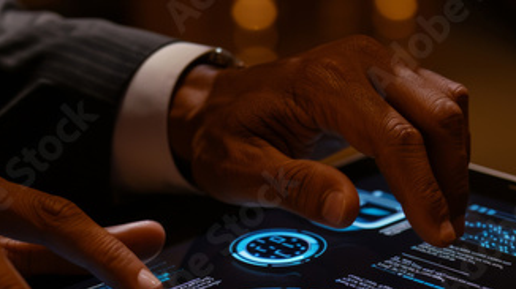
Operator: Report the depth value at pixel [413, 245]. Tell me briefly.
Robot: I'd say 57.2 centimetres.
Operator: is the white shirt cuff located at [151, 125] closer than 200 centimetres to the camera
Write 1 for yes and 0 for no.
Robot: 1
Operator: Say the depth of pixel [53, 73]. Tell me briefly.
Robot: Estimated at 72.8 centimetres.
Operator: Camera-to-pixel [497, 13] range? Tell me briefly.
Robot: It's roughly 81.7 centimetres from the lens.
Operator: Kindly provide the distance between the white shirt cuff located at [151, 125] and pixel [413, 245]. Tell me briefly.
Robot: Straight line: 17.6 centimetres.
